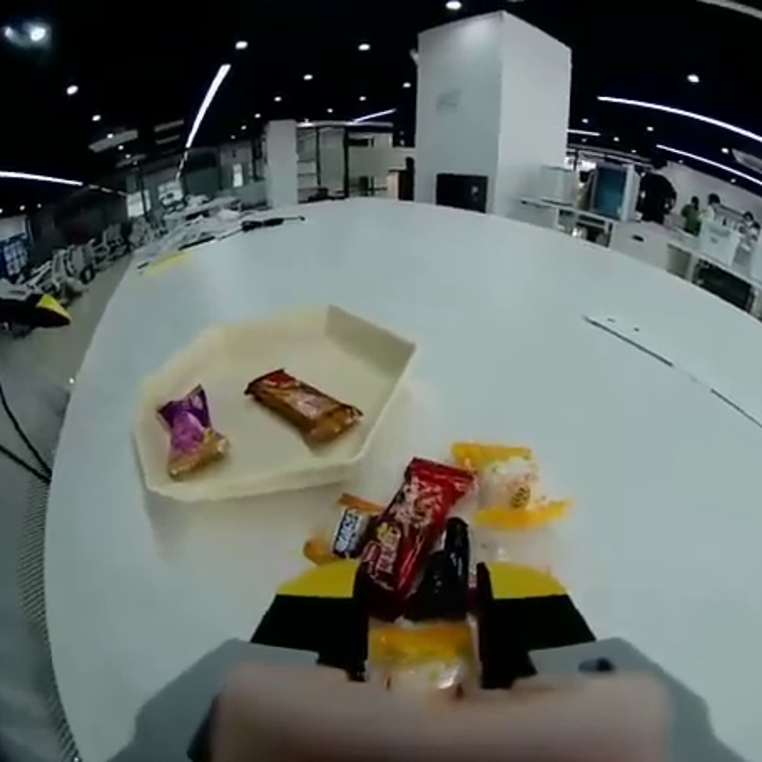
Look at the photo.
Query: Before I do anything, I need to know how wide the red snack bar at 405,530 is. Measure in centimetres. Round it. Leave out the unit.
Result: 3
Query: So which is further, the tray or the red snack bar at 405,530?
Result: tray
Query: From the tray at 328,346, how far is the red snack bar at 405,530? Measure in centimetres. Round it. Leave out the unit.
Result: 19
